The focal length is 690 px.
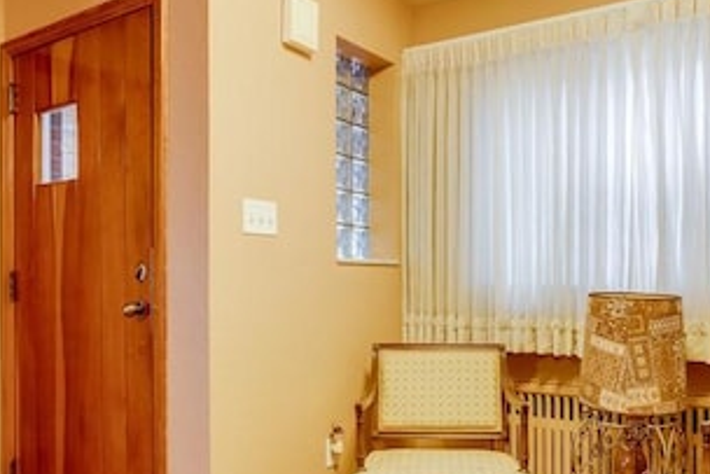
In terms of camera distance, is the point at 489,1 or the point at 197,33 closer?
the point at 197,33

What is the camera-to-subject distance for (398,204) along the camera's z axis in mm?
3363

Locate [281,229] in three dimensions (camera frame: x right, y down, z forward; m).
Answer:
(-0.27, -0.01, 2.64)

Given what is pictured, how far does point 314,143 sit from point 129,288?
91cm

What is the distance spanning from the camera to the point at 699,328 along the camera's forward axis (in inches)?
100

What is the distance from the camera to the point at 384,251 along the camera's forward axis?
11.0 feet

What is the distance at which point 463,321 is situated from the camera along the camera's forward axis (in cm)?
311

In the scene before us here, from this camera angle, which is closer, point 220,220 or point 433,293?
point 220,220

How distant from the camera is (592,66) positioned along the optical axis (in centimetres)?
291

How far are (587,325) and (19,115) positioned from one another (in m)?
2.49

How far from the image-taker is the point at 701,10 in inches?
105

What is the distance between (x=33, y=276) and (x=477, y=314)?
192 cm

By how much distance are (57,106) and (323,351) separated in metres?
1.46

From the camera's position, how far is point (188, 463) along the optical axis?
233cm

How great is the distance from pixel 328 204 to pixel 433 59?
0.93 meters

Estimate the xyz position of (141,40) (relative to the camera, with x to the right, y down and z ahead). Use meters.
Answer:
(-0.76, -0.68, 2.64)

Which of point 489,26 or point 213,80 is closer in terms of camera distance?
point 213,80

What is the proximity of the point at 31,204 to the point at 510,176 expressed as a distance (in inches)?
80.4

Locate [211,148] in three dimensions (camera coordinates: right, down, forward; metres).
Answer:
(-0.47, -0.28, 2.39)

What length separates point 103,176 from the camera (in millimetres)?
2741

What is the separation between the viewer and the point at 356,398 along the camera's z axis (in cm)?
297
